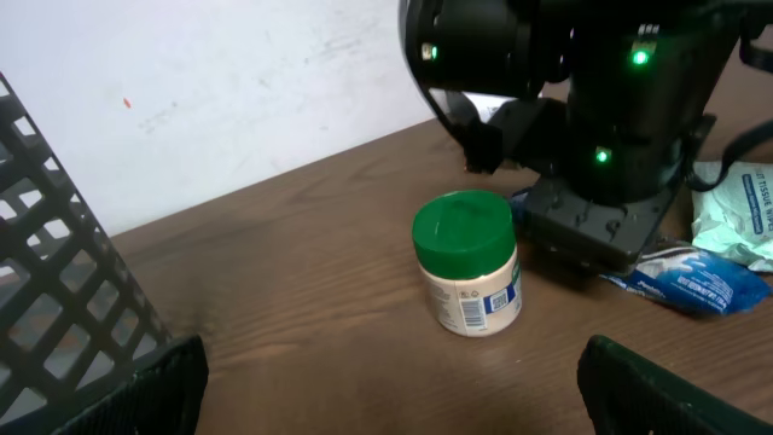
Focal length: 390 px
gripper axis vs the jar: inside 40 mm?
nope
How far is the barcode located at (474, 313) from where the fingertips are?
177 mm
how far do I still have to push forward to be even with the jar
134 mm
